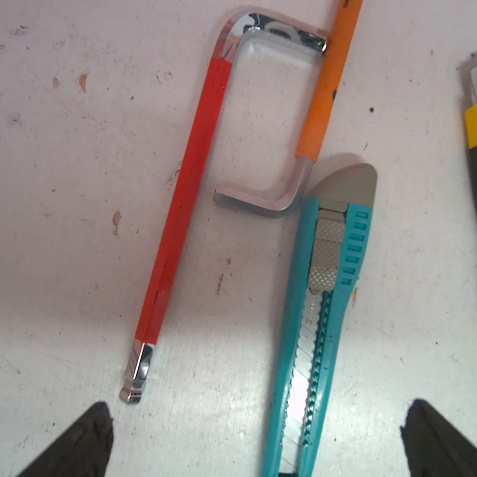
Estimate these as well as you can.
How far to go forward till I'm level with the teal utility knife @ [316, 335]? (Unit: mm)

59 mm

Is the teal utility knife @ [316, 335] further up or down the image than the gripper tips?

up

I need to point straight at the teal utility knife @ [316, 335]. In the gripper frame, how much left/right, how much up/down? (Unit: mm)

31 mm right and 22 mm down

